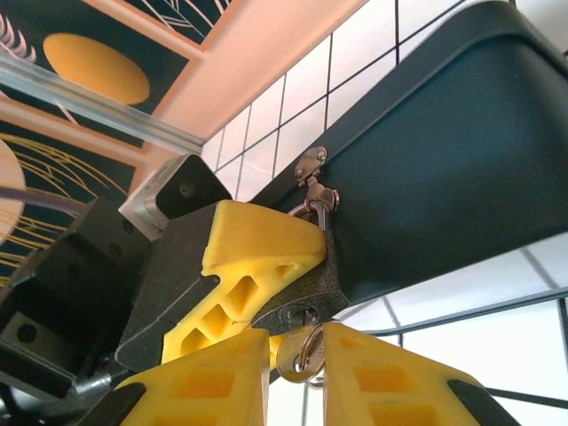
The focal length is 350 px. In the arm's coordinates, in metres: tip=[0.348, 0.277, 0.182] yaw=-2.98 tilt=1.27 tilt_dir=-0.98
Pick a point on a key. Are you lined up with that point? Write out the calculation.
Key: pixel (300, 355)
Going straight down, the gripper lands at: (304, 348)
Error right in the picture ≈ -0.001 m
Error up in the picture ≈ -0.002 m
Picture right, in the arm's axes = (cos(yaw), sin(yaw)) = (cos(-2.98), sin(-2.98)) = (-0.987, -0.161)
Picture up, in the arm's axes = (-sin(yaw), cos(yaw)) = (0.161, -0.987)
Move = error right · picture right + error up · picture up = -0.001 · (-0.987, -0.161) + (-0.002) · (0.161, -0.987) = (0.001, 0.002) m
Goal = tip + move = (0.348, 0.277) + (0.001, 0.002) = (0.349, 0.279) m
Distance to move = √(0.001² + 0.002²) = 0.002 m
Lined up (within 0.02 m)? 0.002 < 0.02, so yes
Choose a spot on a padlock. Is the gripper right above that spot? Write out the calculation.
Padlock: pixel (312, 288)
Going straight down, the gripper lands at: (304, 348)
Error right in the picture ≈ 0.004 m
Error up in the picture ≈ 0.017 m
Picture right, in the arm's axes = (cos(yaw), sin(yaw)) = (cos(-2.98), sin(-2.98)) = (-0.987, -0.161)
Picture up, in the arm's axes = (-sin(yaw), cos(yaw)) = (0.161, -0.987)
Move = error right · picture right + error up · picture up = 0.004 · (-0.987, -0.161) + 0.017 · (0.161, -0.987) = (-0.001, -0.017) m
Goal = tip + move = (0.348, 0.277) + (-0.001, -0.017) = (0.347, 0.260) m
Distance to move = √((-0.001)² + (-0.017)²) = 0.017 m
Lined up (within 0.02 m)? 0.017 < 0.02, so yes
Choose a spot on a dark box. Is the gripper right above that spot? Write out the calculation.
Dark box: pixel (444, 160)
Going straight down, the gripper lands at: (304, 348)
Error right in the picture ≈ 0.042 m
Error up in the picture ≈ 0.051 m
Picture right, in the arm's axes = (cos(yaw), sin(yaw)) = (cos(-2.98), sin(-2.98)) = (-0.987, -0.161)
Picture up, in the arm's axes = (-sin(yaw), cos(yaw)) = (0.161, -0.987)
Move = error right · picture right + error up · picture up = 0.042 · (-0.987, -0.161) + 0.051 · (0.161, -0.987) = (-0.033, -0.057) m
Goal = tip + move = (0.348, 0.277) + (-0.033, -0.057) = (0.315, 0.220) m
Distance to move = √((-0.033)² + (-0.057)²) = 0.066 m
Lined up (within 0.02 m)? 0.066 ≥ 0.02, so no
